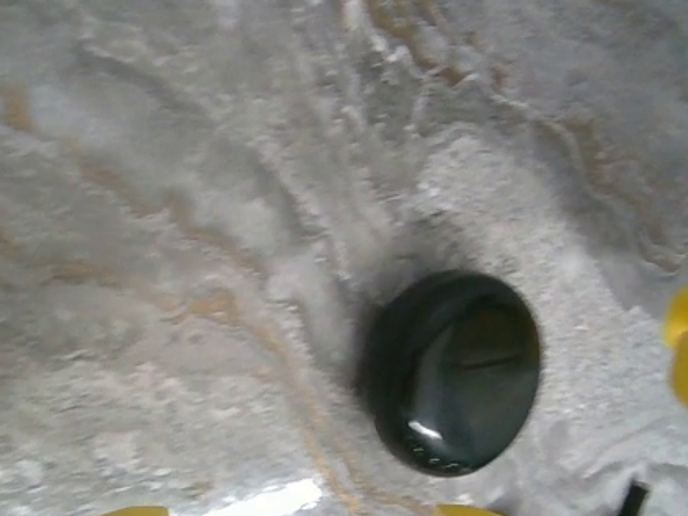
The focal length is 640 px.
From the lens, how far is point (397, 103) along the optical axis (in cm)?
14.8

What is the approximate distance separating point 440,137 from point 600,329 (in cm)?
9.1

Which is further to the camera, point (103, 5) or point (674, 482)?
point (674, 482)

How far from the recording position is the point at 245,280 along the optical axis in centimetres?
13.1

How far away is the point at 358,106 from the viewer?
0.467 feet

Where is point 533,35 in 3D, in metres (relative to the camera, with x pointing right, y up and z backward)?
(0.048, 0.057, -0.172)

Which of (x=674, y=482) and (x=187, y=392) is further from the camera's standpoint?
(x=674, y=482)

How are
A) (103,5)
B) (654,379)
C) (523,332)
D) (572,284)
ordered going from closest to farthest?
(103,5) < (523,332) < (572,284) < (654,379)

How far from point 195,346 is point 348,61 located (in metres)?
0.068

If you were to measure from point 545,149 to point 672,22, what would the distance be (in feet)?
0.222

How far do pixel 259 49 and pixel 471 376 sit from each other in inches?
3.20

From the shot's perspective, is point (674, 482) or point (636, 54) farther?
point (674, 482)

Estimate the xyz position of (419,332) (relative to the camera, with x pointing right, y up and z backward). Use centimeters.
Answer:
(1.6, -1.6, -13.8)

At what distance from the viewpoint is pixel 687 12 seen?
21.1 cm

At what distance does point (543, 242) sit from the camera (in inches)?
7.28

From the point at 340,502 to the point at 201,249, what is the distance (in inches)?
2.87

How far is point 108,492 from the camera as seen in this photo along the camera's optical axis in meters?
0.118

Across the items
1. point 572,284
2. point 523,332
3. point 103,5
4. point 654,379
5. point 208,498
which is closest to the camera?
point 103,5

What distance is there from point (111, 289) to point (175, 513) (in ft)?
0.162

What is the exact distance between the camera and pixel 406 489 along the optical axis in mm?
166

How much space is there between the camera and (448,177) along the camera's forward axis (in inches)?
6.32

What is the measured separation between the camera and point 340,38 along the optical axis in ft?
0.452

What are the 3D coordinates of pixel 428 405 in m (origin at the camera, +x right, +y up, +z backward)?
(0.018, -0.032, -0.137)
